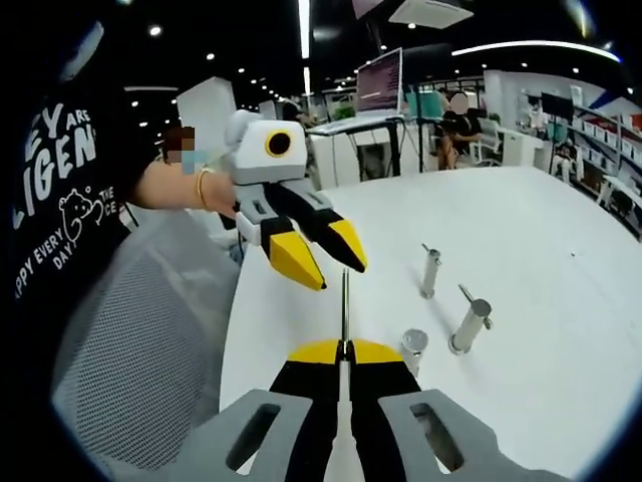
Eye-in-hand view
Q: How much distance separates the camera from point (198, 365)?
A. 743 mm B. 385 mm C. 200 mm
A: C
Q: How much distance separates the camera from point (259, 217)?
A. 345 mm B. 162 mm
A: B
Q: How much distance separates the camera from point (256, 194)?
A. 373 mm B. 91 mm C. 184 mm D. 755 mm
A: C
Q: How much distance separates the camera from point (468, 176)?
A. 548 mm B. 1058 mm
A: A
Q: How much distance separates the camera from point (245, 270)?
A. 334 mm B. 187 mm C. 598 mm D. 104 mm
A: A
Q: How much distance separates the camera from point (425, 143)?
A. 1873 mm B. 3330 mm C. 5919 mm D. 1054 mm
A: A
